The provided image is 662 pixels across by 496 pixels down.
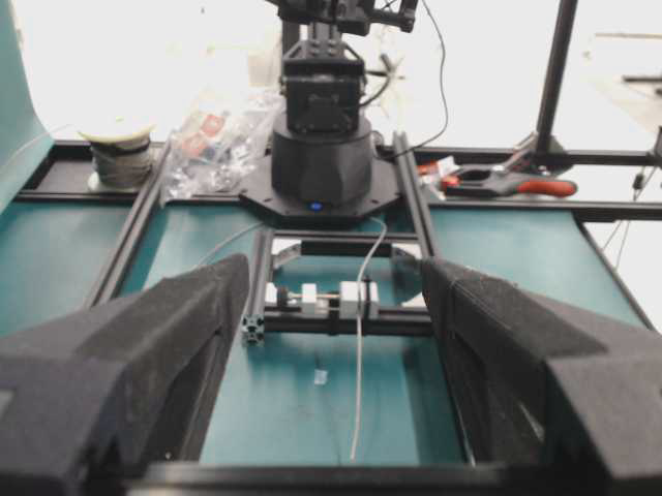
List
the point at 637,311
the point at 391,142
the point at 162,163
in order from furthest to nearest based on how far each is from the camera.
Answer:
1. the point at 391,142
2. the point at 162,163
3. the point at 637,311

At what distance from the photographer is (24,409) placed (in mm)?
88

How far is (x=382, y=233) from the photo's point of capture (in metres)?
0.702

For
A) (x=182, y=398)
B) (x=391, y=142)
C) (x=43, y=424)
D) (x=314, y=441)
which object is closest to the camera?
(x=43, y=424)

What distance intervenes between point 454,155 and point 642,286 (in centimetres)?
34.3

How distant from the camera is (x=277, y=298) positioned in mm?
581

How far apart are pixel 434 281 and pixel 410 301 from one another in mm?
445

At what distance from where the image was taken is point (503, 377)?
4.47 inches

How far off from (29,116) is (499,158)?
25.84 inches

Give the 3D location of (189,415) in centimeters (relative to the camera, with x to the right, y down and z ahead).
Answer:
(-2.6, 3.4, 12.8)

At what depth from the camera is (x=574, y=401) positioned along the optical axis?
0.089 metres

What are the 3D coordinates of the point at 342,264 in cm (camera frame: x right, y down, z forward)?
(2.3, 2.2, 70.8)

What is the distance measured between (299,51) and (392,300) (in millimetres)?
309

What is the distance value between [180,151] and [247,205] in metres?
0.142

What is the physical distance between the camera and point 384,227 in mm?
745

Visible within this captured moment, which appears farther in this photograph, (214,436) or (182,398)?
(214,436)

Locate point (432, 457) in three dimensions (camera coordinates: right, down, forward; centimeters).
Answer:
(8.2, 15.7, 48.3)

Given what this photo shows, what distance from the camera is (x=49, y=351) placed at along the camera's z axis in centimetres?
9.2

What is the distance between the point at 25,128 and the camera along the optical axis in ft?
2.907

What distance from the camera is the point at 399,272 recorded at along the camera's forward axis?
0.693 metres

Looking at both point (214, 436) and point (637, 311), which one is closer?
point (214, 436)

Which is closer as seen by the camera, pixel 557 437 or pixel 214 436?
pixel 557 437

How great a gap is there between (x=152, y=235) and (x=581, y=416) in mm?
705
